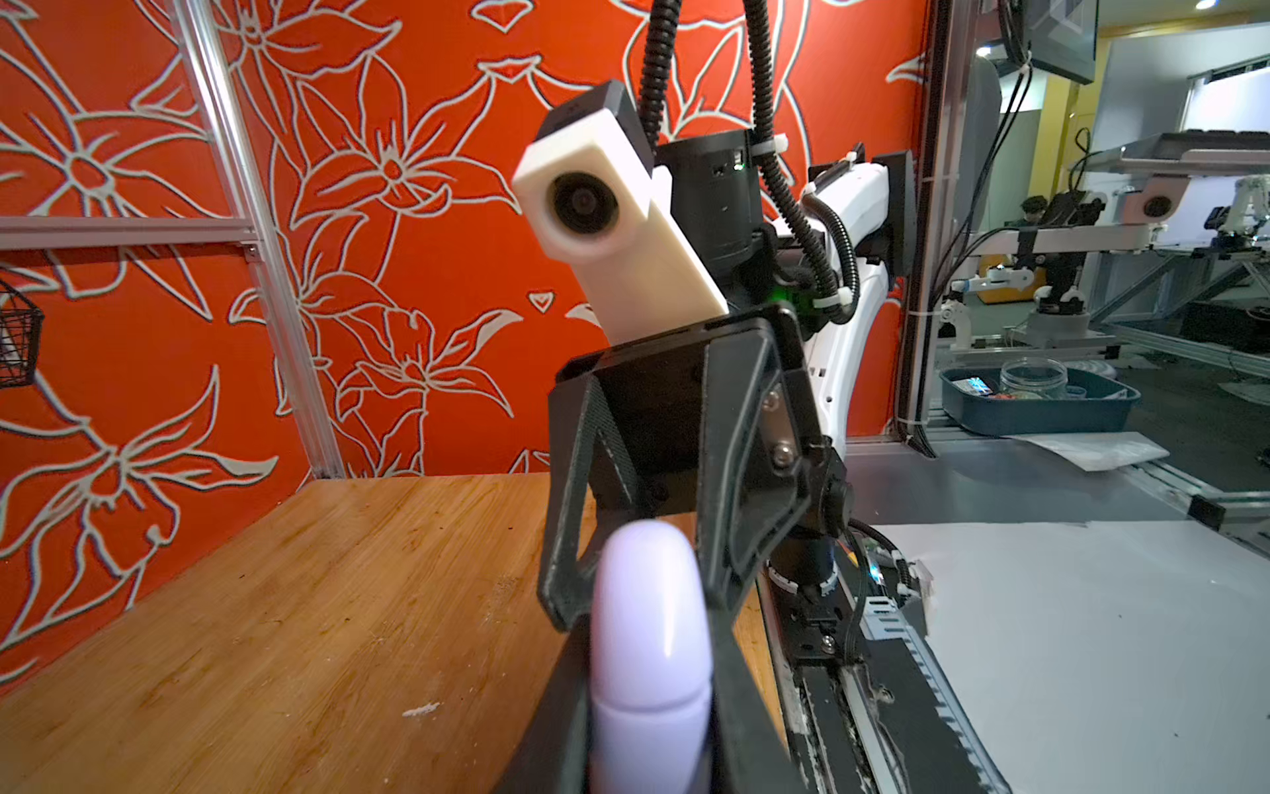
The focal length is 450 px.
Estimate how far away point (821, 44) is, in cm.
59.6
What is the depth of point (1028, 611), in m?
0.407
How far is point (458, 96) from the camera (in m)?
0.642
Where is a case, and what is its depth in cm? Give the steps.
Pixel: (649, 646)
Edge pixels: (589, 657), (712, 657)
Size in the image = 712 - 589 = 123 px
True size ≈ 1.9 cm
Depth = focal length · true size / size in the image = 450 · 1.9 / 123 = 7.0 cm
